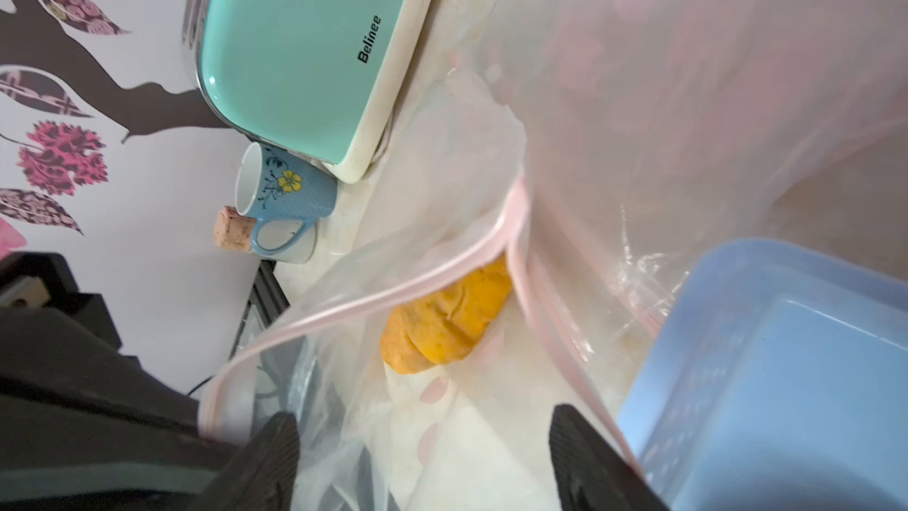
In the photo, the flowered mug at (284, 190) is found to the left of the gripper.
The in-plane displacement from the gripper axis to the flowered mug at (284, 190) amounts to 6.4 inches to the left and 2.8 inches down.
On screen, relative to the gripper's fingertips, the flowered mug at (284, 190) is higher.
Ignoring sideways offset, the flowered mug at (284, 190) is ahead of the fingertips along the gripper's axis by 12.9 inches.
